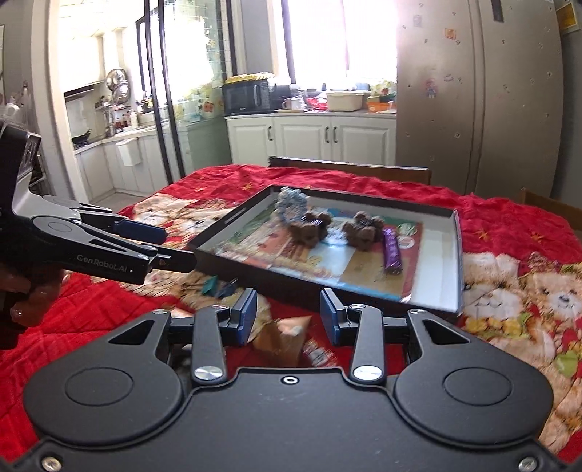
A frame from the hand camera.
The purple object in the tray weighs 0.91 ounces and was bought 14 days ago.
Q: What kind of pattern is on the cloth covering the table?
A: Red and cream floral print
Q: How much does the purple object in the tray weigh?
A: The purple object weighs 0.91 ounces.
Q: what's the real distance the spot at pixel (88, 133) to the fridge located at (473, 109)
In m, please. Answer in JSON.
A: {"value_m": 4.239}
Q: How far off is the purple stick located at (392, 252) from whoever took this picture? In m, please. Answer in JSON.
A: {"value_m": 0.310}
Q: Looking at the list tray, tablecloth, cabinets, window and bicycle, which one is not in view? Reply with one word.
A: Bicycle
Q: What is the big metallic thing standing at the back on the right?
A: It is a stainless steel fridge.
